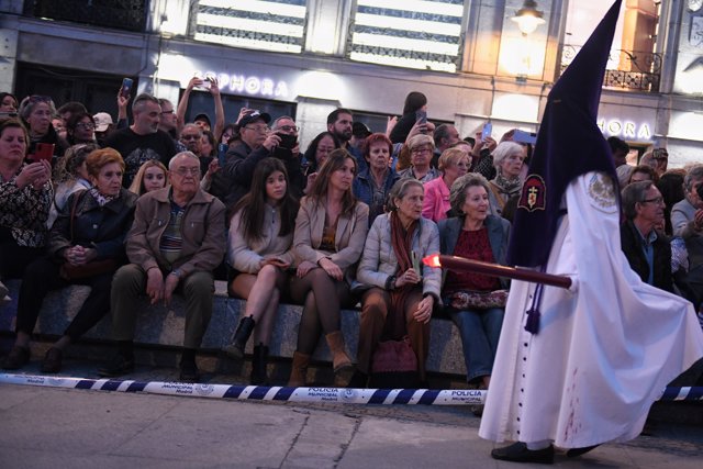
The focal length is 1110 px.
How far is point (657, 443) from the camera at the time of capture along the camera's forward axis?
24.3ft

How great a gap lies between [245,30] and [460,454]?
15305 mm

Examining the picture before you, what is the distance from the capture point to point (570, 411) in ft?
19.6

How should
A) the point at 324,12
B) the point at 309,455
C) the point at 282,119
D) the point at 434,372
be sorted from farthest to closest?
the point at 324,12
the point at 282,119
the point at 434,372
the point at 309,455

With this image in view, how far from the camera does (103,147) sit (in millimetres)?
10117

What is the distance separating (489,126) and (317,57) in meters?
8.95

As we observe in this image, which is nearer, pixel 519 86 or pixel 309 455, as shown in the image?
pixel 309 455

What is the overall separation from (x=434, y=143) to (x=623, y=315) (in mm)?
5525

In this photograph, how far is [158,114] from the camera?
1043 cm

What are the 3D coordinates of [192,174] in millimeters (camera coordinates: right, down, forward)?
(-1257, -478, 8758)

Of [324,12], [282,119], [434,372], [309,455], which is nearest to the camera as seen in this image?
[309,455]

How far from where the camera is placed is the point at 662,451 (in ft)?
23.2

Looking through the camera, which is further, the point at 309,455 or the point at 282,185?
the point at 282,185

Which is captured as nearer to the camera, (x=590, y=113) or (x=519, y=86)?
(x=590, y=113)

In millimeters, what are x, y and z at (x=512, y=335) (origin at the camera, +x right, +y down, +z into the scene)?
(920, 578, 6324)

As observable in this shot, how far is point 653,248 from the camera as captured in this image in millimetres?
8320

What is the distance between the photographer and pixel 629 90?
21.1 m

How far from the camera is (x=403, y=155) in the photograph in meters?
10.6

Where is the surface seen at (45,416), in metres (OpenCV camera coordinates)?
(-1.82, 1.09, 6.59)

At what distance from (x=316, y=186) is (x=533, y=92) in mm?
12422

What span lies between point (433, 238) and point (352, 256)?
646mm

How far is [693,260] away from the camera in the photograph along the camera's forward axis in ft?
28.2

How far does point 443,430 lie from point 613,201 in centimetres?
193
